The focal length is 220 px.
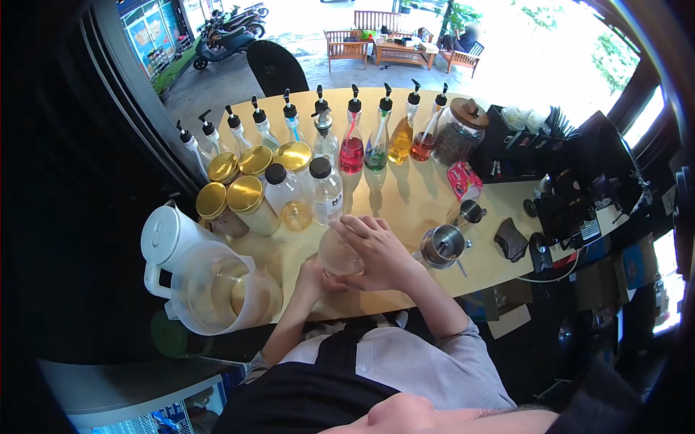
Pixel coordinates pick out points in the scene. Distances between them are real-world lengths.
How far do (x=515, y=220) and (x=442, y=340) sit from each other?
1.658 feet

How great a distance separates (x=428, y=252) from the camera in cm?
45.0

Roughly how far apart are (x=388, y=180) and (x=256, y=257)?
0.43 m

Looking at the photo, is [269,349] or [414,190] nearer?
[269,349]

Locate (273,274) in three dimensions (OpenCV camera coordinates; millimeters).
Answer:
(-204, 130, 541)

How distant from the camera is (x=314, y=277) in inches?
17.93

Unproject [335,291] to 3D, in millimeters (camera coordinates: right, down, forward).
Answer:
(-37, 146, 466)

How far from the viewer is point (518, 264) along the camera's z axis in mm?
573

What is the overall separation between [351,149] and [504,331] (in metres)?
1.47

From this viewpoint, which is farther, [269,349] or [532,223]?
[532,223]

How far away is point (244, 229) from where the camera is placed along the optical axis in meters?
0.57

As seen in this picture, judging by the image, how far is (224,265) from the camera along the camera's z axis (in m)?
0.42

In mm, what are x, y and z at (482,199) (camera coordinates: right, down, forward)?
(424, -81, 631)

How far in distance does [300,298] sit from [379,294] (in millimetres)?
196

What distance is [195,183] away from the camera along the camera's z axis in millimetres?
545

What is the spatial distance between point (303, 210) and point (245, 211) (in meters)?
0.18

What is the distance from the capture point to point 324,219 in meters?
0.52

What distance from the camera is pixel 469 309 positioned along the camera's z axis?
1.32 m

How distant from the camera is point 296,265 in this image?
21.81 inches

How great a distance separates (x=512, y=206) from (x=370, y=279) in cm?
63.3
